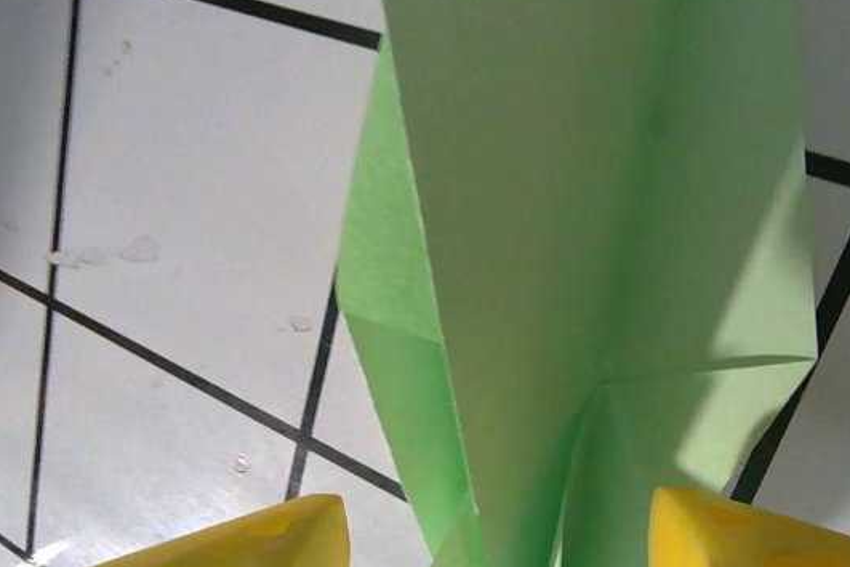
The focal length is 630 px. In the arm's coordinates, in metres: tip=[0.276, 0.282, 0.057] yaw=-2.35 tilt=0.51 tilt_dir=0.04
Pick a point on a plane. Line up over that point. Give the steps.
Plane: at (594, 221)
Where the gripper would land: (531, 481)
Error right in the image ≈ 0.009 m
Error up in the image ≈ 0.043 m
Image right, in the arm's axes = (cos(yaw), sin(yaw)) = (cos(-2.35), sin(-2.35)) = (-0.703, -0.711)
Image up, in the arm's axes = (-sin(yaw), cos(yaw)) = (0.711, -0.703)
Move = error right · image right + error up · image up = 0.009 · (-0.703, -0.711) + 0.043 · (0.711, -0.703) = (0.024, -0.037) m
Goal = tip + move = (0.276, 0.282) + (0.024, -0.037) = (0.300, 0.245) m
Length of the move = √(0.024² + (-0.037)²) = 0.044 m
Lined up to begin with (within 0.02 m)? 0.044 ≥ 0.02, so no
